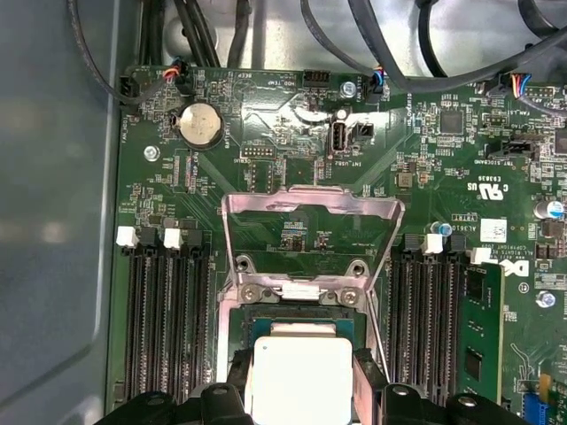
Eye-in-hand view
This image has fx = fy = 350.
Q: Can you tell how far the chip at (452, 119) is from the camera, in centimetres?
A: Around 17.2 centimetres.
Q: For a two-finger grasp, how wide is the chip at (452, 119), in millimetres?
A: 11 millimetres, roughly.
